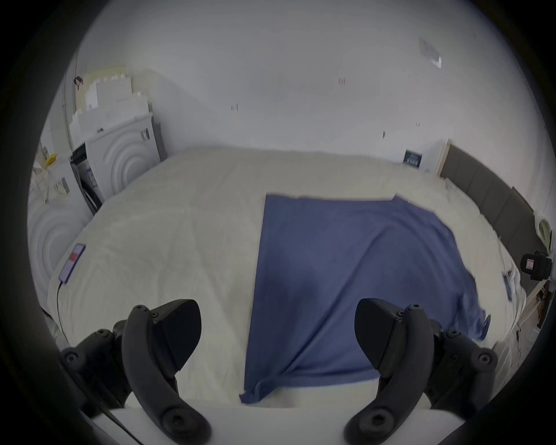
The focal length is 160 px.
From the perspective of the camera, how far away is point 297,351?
0.200 metres

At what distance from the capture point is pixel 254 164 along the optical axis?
711 millimetres

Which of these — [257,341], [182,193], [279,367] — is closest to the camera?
[279,367]

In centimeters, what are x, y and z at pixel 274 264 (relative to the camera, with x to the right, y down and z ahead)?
(-0.8, 8.2, 32.1)

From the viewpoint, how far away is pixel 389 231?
0.393 metres

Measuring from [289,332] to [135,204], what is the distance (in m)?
0.639

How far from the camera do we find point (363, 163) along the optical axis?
0.801 metres

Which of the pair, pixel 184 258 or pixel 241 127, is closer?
pixel 184 258

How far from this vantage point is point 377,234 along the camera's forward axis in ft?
1.268

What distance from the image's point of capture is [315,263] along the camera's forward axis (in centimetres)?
32.4

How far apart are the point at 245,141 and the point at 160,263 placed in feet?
3.054

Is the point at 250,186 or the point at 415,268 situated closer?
the point at 415,268

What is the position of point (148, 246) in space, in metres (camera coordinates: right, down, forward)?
(-0.332, 0.060, 0.330)

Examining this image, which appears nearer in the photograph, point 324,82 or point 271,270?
point 271,270

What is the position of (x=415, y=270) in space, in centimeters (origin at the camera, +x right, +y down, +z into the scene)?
(33.5, 11.7, 29.8)

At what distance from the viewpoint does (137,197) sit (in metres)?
0.491

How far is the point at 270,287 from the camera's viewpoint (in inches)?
11.22

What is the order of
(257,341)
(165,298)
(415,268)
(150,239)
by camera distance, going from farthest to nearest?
(150,239)
(415,268)
(165,298)
(257,341)

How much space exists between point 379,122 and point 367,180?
0.563m

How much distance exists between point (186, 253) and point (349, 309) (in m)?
0.353

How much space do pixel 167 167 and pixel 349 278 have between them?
0.934 m

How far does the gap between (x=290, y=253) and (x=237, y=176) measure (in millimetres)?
403

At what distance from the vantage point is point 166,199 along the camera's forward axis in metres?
0.477
